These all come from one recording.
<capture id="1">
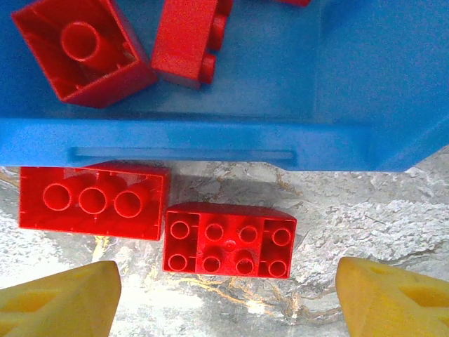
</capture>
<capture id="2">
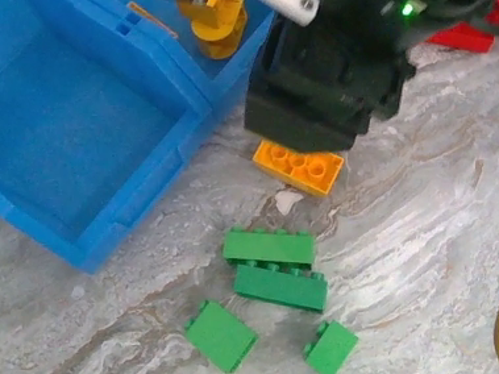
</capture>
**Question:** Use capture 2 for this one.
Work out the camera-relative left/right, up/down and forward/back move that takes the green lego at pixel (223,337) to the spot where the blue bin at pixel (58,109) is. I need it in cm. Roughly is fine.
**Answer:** 15 centimeters left, 16 centimeters up, 13 centimeters forward.

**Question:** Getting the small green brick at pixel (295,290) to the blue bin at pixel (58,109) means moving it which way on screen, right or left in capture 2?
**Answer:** Left.

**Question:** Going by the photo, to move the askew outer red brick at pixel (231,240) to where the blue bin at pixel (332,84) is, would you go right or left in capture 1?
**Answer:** Right.

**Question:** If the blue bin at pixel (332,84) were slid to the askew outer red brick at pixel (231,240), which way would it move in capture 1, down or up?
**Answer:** Down.

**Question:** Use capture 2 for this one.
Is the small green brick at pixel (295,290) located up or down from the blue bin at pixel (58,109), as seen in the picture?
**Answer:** Down.

